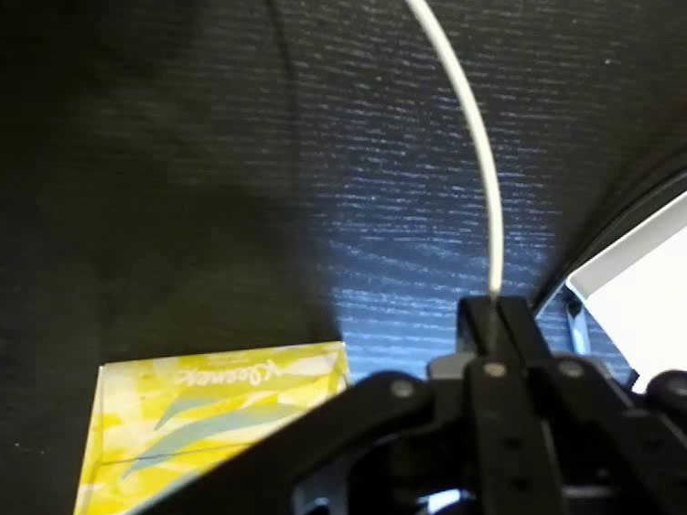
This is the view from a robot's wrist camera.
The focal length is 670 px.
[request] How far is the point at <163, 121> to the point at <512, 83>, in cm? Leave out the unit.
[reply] 13.2
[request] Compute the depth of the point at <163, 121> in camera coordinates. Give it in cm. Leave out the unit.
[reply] 24.5
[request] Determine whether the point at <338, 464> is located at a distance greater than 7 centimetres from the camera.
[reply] yes
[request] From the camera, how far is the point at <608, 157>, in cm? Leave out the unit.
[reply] 28.8
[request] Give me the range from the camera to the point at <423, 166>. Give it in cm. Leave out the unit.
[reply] 27.4
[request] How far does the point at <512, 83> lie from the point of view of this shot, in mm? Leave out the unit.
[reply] 260
